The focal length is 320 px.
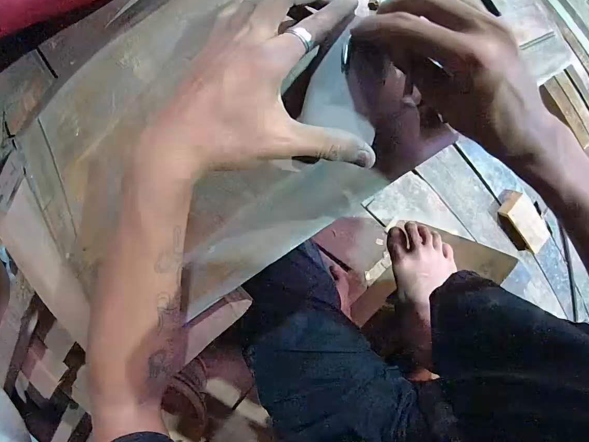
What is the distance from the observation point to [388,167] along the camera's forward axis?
0.247m

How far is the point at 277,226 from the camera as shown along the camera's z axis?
10.06 inches

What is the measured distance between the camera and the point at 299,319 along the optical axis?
16.16 inches

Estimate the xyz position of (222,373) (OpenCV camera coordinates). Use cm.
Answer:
(-25.7, 52.1, 100.1)

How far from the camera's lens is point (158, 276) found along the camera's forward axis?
0.198 metres

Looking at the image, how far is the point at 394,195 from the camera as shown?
0.940 m

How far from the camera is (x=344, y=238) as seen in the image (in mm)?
962

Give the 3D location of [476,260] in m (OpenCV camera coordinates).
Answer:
(0.354, 0.068, 0.549)

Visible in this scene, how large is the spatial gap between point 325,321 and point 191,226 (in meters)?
0.236

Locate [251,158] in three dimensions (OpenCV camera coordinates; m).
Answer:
(-0.027, -0.039, 0.198)

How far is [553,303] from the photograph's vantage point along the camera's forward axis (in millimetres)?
987

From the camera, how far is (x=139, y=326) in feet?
0.647

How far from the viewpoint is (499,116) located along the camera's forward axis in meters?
0.148

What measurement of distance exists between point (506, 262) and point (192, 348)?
51.6 centimetres
